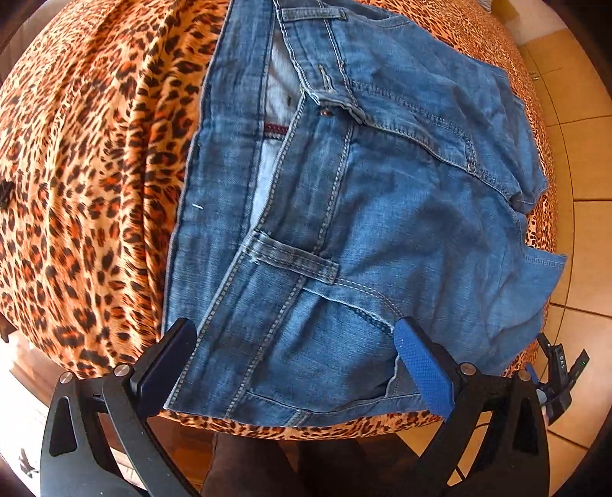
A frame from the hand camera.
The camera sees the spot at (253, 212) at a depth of 13 centimeters.
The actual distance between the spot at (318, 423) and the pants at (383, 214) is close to 16 centimeters.
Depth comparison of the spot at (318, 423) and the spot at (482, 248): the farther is the spot at (482, 248).
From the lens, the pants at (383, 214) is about 14 centimeters away.
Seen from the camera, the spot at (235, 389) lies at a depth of 12 centimeters.
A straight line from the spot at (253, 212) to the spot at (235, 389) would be 11 centimeters long.
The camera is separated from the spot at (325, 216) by 13 centimeters.
